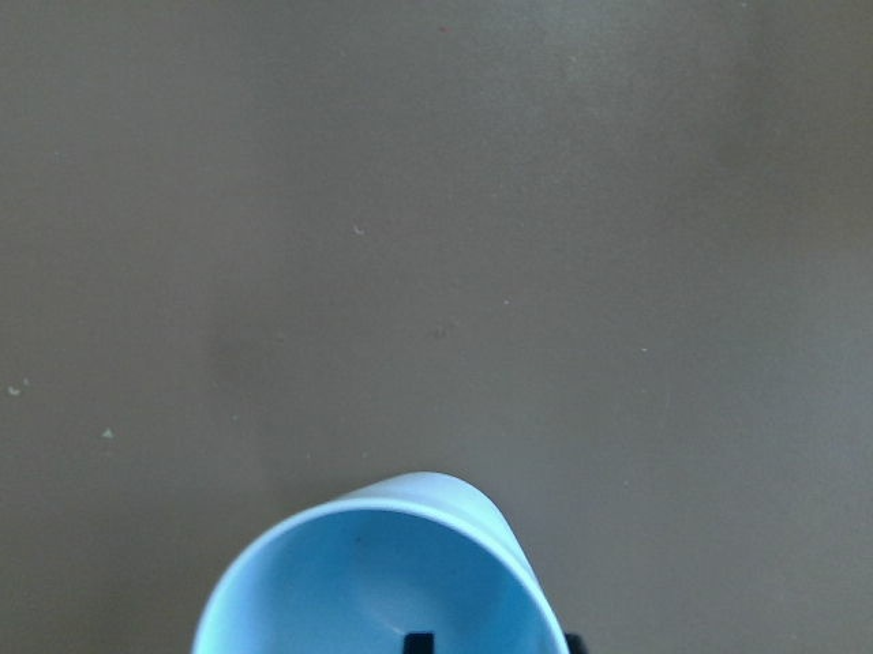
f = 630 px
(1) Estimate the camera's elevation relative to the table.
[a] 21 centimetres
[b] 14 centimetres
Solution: [a] 21 centimetres
